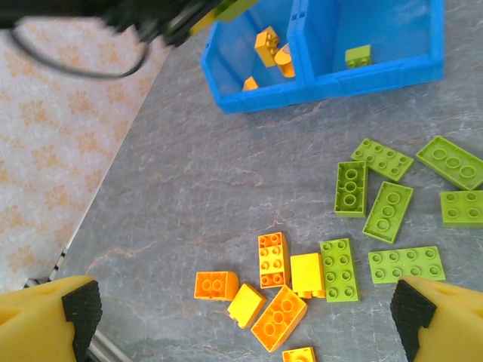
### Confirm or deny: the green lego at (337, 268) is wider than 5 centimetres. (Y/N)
N

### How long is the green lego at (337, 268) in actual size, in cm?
6.3

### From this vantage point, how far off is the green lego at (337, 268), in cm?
31.1

